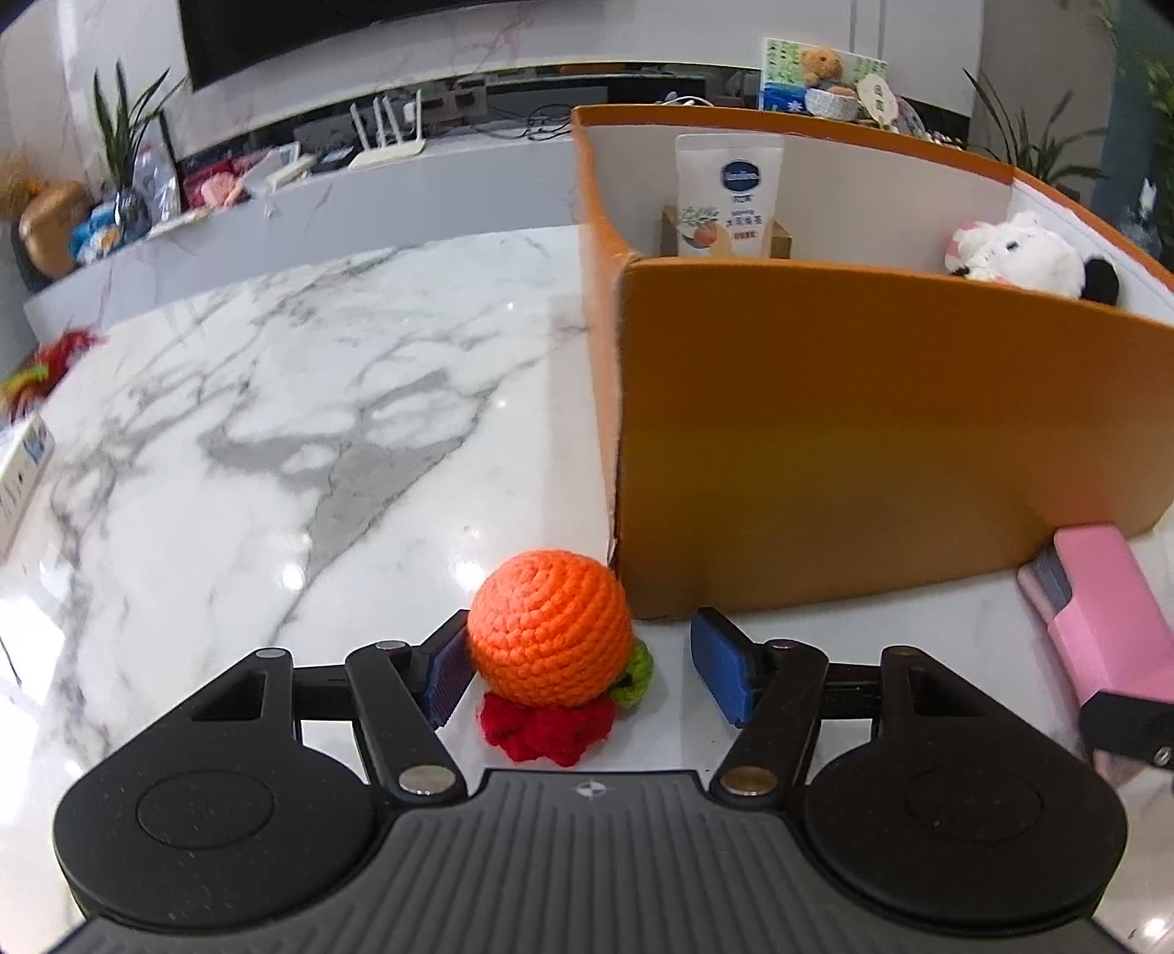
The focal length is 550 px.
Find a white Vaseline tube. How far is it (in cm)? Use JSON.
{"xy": [727, 173], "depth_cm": 18.7}
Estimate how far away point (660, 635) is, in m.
0.163
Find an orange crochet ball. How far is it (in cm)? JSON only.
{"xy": [548, 627], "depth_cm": 11.9}
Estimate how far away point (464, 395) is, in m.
0.251
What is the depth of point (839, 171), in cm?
24.4
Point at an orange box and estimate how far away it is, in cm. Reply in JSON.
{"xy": [845, 419], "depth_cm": 10.7}
